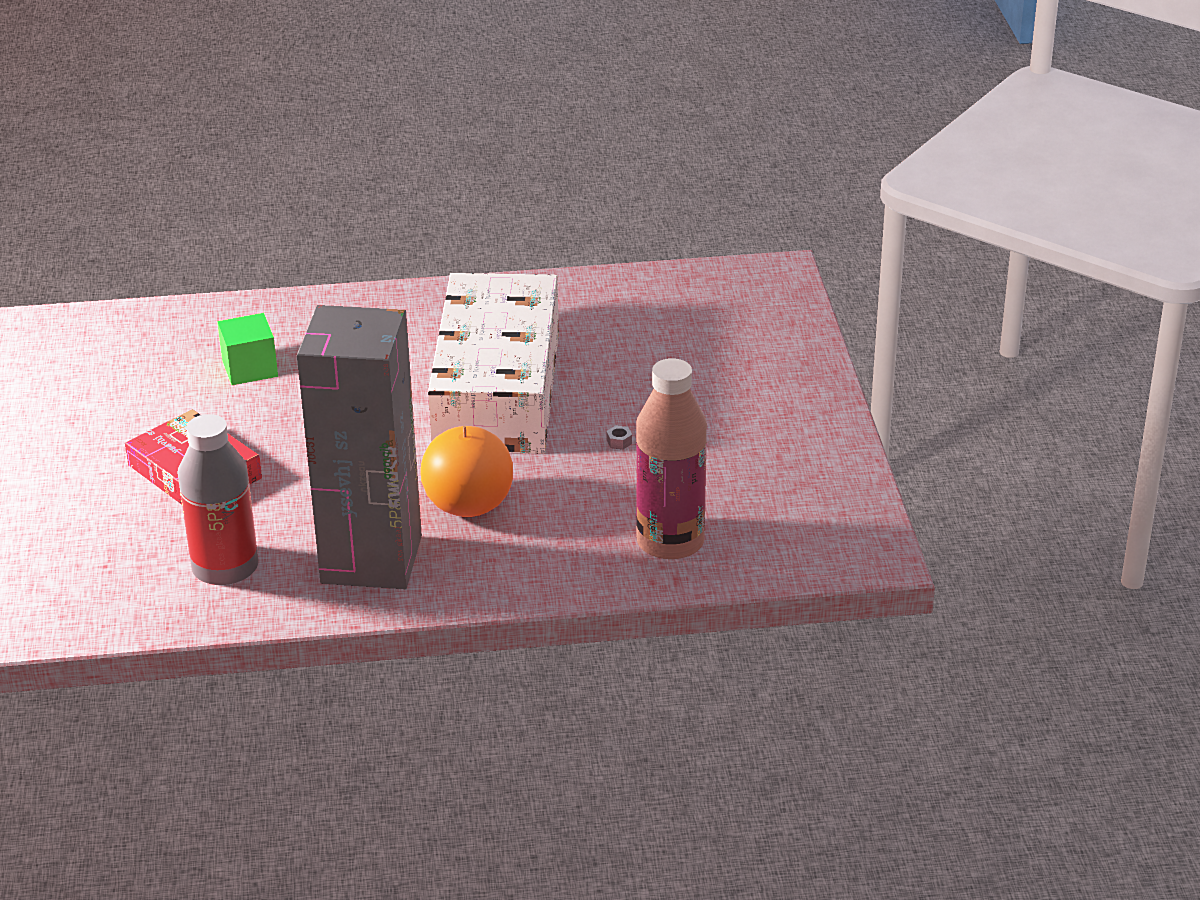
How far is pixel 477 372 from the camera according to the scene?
198.8 cm

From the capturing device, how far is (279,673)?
2.933 meters

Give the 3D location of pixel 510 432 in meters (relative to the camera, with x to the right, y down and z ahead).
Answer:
(-0.075, -0.015, 1.988)

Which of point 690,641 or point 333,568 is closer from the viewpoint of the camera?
point 333,568

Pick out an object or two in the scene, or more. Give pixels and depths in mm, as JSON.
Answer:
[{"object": "box", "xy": [497, 358], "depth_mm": 2004}]

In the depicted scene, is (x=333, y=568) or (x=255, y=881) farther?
(x=255, y=881)

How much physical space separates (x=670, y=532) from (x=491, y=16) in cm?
268.7

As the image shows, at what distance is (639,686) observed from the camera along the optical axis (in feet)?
9.536

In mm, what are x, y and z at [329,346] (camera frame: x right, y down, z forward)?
(-198, -76, 1744)

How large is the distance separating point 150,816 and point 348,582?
98.6 centimetres

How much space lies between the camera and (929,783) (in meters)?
2.766

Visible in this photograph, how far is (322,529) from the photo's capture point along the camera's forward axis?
1.831 metres

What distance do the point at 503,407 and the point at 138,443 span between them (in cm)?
30.5

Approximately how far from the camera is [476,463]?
6.197ft

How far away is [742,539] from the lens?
190.4cm

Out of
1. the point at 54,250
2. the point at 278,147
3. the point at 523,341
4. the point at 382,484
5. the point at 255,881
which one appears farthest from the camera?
the point at 278,147

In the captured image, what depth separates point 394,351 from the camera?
1.748 meters

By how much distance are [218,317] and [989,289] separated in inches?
68.23
